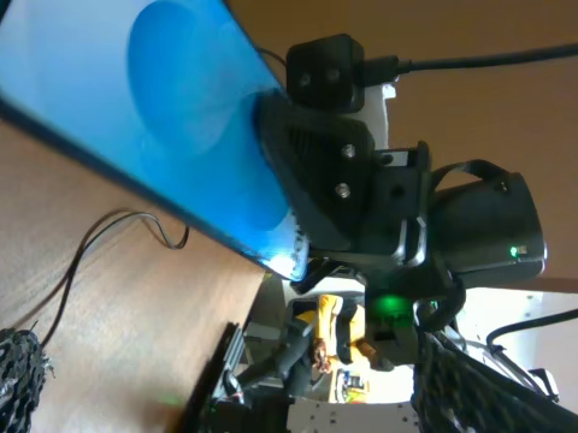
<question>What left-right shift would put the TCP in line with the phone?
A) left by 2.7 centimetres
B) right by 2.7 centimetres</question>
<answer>A</answer>
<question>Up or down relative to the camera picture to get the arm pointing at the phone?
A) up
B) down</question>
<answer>A</answer>
